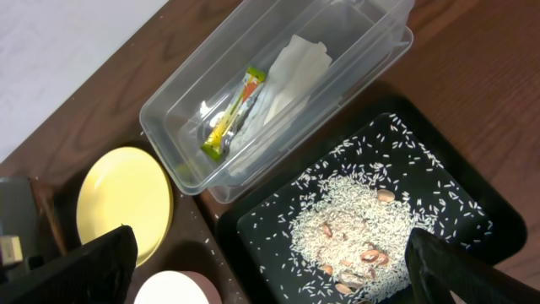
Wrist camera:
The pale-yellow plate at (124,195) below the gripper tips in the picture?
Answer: No
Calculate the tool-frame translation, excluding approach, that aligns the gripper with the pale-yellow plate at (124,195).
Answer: Left by 23 centimeters and down by 18 centimeters
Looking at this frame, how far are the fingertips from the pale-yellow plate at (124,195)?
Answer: About 41 centimeters
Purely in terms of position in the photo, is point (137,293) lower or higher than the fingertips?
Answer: Lower
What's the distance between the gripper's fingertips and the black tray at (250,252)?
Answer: About 28 centimeters
